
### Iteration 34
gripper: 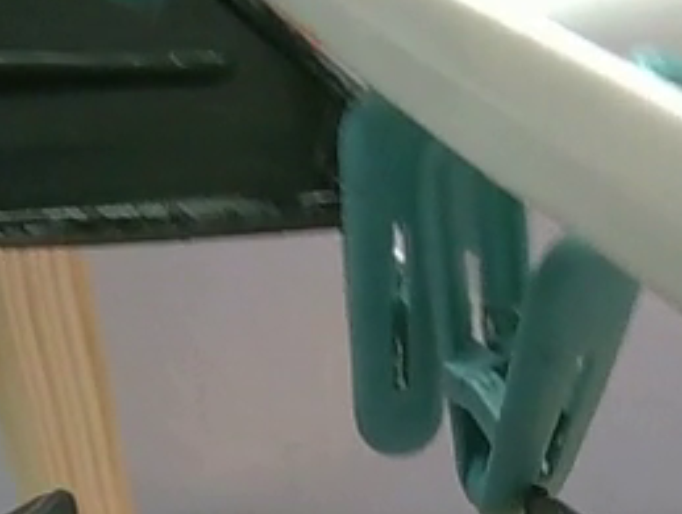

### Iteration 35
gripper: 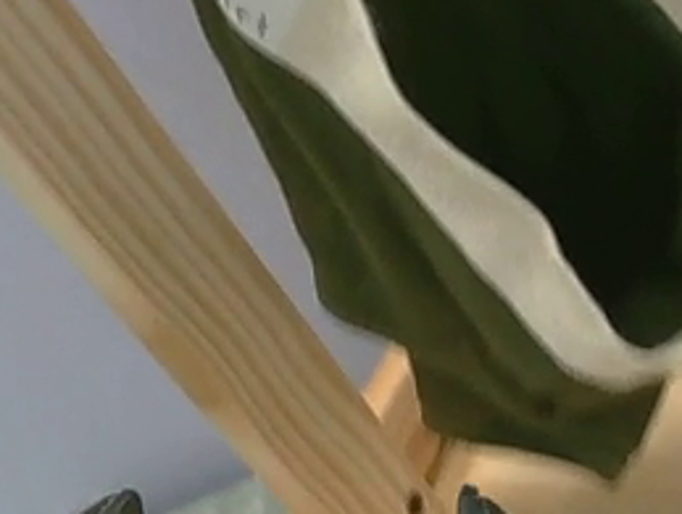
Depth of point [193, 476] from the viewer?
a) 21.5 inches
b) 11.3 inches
a)
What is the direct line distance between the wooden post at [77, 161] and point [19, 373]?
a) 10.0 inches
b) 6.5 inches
a)
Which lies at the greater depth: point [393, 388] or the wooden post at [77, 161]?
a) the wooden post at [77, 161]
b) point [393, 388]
b)
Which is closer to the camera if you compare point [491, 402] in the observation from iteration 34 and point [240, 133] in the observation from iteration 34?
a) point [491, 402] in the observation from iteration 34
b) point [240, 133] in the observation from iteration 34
a)
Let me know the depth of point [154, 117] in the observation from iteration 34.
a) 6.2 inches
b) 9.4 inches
a)

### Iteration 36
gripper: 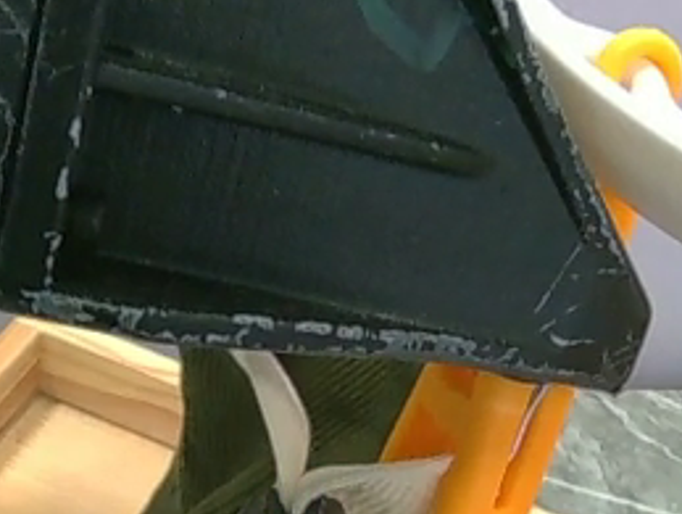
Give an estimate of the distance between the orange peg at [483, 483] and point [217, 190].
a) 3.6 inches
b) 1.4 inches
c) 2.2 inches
c)
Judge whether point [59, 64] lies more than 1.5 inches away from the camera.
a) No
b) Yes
b)
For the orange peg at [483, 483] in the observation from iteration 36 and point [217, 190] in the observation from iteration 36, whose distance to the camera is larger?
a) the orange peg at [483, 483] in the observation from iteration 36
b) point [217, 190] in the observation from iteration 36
a)
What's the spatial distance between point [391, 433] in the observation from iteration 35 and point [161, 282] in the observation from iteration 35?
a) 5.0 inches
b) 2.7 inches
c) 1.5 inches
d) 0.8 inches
a)
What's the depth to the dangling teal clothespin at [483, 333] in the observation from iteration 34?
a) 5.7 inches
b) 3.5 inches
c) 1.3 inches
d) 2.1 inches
a)
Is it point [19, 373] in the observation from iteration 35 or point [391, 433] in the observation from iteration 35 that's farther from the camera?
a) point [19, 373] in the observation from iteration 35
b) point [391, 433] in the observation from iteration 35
a)
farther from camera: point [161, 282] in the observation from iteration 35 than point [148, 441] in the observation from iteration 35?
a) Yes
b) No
b)
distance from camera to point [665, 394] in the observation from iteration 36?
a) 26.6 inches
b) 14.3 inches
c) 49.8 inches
a)
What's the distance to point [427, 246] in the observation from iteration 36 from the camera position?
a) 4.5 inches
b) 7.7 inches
a)
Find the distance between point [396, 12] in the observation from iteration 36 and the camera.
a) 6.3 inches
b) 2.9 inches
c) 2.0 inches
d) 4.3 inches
d)
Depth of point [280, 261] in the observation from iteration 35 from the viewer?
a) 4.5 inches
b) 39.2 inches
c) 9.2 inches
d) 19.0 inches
d)
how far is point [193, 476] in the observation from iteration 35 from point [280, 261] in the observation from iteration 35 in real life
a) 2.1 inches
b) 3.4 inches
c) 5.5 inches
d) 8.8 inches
c)
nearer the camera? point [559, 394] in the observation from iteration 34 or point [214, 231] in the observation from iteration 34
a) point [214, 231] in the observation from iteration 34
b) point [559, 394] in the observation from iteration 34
b)
